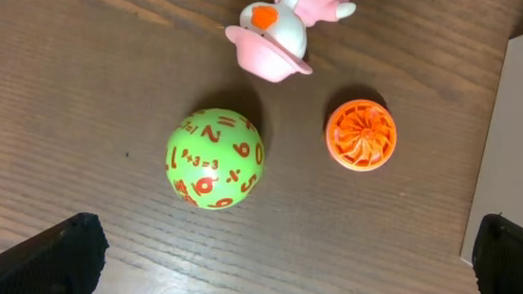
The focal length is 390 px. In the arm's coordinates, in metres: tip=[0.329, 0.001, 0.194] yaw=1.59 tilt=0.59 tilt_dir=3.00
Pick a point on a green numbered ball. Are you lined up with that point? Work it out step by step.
Green numbered ball: at (214, 159)
Going straight down, the gripper lands at: (254, 182)
Error right in the image ≈ -0.024 m
Error up in the image ≈ 0.014 m
Image right, in the arm's axes = (cos(yaw), sin(yaw)) = (cos(1.59), sin(1.59)) = (-0.019, 1.000)
Image up, in the arm's axes = (-sin(yaw), cos(yaw)) = (-1.000, -0.019)
Move = error right × image right + error up × image up = -0.024 × (-0.019, 1.000) + 0.014 × (-1.000, -0.019) = (-0.014, -0.024) m
New position = tip + move = (0.329, 0.001) + (-0.014, -0.024) = (0.315, -0.023) m
Distance to move = √((-0.014)² + (-0.024)²) = 0.028 m
Lined up (within 0.02 m)? 0.028 ≥ 0.02, so no
